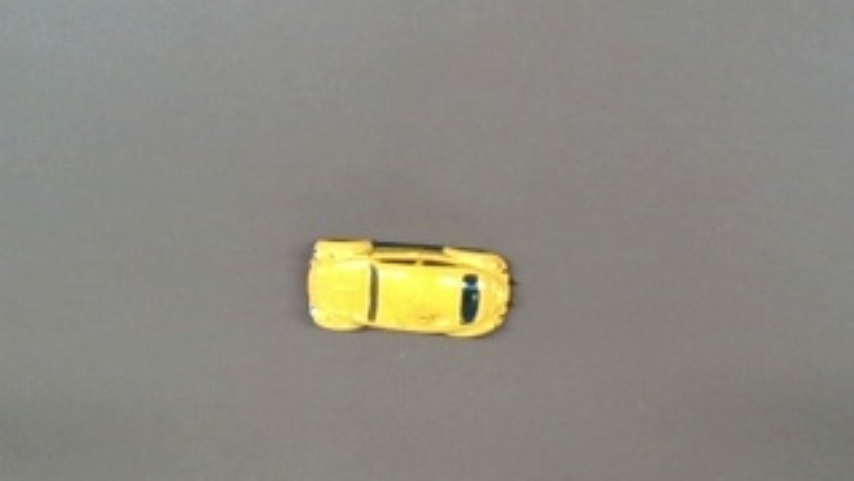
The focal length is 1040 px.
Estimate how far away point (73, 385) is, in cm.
58.1
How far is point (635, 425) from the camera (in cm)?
57.1
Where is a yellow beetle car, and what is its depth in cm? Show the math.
Pixel: (361, 286)
Endpoints: (307, 282), (508, 294)
Apparent span = sqrt((508 - 307)^2 + (294 - 282)^2) = 201 px
Real span: about 10.5 cm
Distance = focal length * real span / apparent span = 1040 * 10.5 / 201 = 54.3 cm
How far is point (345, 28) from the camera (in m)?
0.548
